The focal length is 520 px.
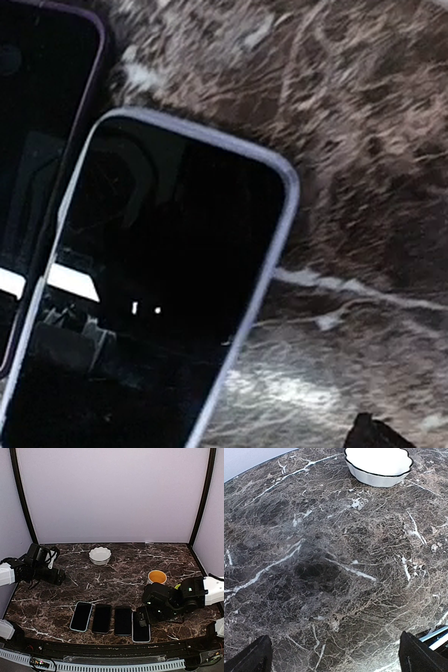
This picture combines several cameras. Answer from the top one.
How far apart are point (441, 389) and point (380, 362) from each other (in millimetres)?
31

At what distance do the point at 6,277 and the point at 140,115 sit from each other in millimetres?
77

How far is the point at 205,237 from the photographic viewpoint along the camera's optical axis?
17.5cm

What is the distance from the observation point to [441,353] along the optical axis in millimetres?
191

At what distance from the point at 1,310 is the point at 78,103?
0.269 ft

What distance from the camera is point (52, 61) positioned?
0.566ft

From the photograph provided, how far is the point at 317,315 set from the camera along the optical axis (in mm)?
190

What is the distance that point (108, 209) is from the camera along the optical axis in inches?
6.87

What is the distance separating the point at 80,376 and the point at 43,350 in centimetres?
1.7

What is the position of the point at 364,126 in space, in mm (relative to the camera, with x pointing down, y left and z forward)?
(-35, -52, 185)

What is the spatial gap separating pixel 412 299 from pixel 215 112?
0.334 ft

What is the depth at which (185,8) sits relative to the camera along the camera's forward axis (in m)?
0.182

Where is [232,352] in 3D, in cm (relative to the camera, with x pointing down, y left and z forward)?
(4.4, -0.4, 17.7)

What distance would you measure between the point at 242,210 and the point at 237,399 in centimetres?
7.4

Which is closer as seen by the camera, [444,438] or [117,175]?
[117,175]

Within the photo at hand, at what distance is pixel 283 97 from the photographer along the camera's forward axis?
184mm

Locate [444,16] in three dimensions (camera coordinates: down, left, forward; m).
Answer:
(-0.079, -0.089, 0.181)

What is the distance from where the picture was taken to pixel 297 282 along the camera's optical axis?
0.190 metres

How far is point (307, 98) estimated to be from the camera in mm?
184
